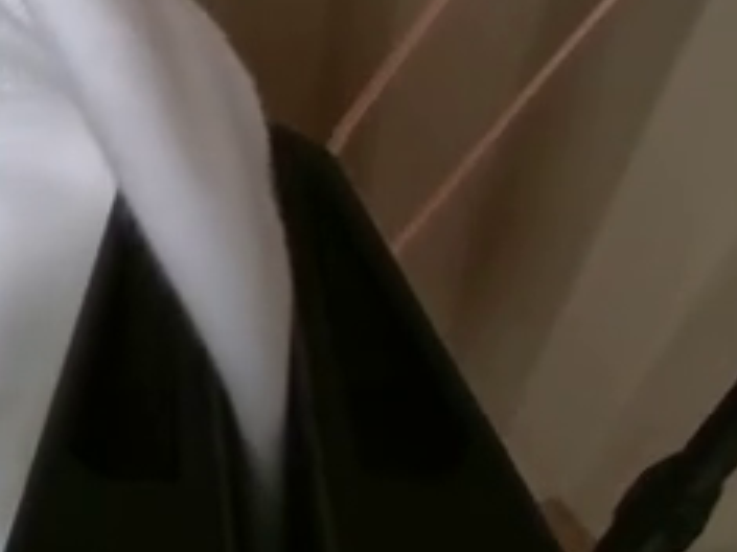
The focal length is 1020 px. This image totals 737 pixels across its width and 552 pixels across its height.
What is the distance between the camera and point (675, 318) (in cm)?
101.6

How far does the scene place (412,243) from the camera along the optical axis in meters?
1.074

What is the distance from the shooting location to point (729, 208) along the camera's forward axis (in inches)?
34.38

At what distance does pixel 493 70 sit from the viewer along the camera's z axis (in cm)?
85.1

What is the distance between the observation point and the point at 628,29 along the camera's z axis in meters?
0.774

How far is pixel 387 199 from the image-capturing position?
1037 millimetres

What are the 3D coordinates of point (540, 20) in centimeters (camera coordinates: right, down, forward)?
(12.6, -19.5, 79.5)

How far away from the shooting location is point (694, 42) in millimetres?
762

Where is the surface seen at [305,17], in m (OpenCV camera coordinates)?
(-0.055, -0.223, 0.865)

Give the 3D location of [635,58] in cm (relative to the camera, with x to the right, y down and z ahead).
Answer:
(19.2, -16.3, 79.4)

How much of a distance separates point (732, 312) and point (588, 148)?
211 mm

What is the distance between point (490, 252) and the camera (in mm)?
1038

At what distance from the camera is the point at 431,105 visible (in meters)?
0.912
